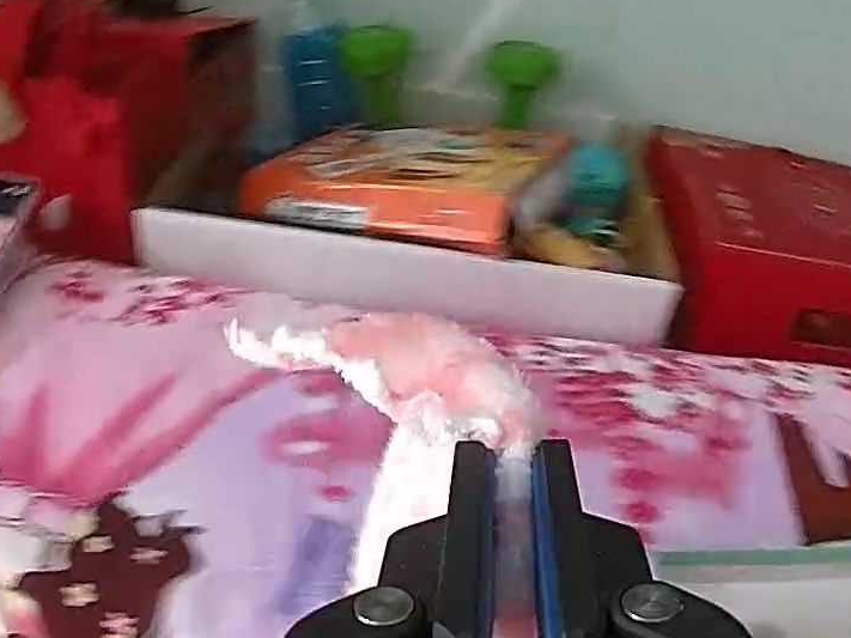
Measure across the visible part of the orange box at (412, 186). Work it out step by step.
Actual span ≈ 26.1 cm
Opposite edges: (245, 175), (562, 197)
Span in pixels = √((562 − 245)² + (197 − 175)²) = 318 px
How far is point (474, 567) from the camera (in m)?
0.087
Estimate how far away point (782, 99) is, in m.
0.779
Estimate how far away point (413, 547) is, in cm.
9.4
